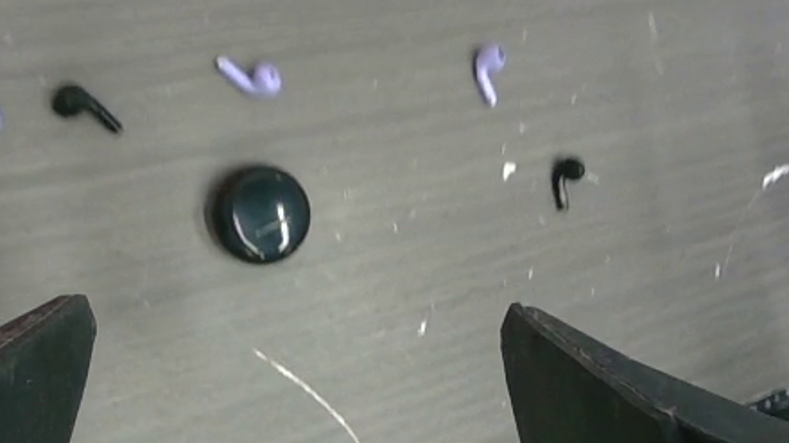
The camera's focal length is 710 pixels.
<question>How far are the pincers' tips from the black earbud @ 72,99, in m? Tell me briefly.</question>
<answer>Right now, the black earbud @ 72,99 is 0.207 meters from the gripper tips.</answer>
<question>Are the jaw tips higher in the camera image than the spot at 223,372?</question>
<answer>Yes.</answer>
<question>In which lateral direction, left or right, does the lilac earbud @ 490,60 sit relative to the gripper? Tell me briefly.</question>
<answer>In this image, the lilac earbud @ 490,60 sits on the gripper's right.</answer>
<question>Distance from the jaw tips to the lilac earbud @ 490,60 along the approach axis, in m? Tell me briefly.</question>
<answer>To be level with the lilac earbud @ 490,60, the gripper must still advance 0.244 meters.</answer>
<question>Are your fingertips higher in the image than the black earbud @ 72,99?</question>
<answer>No.</answer>
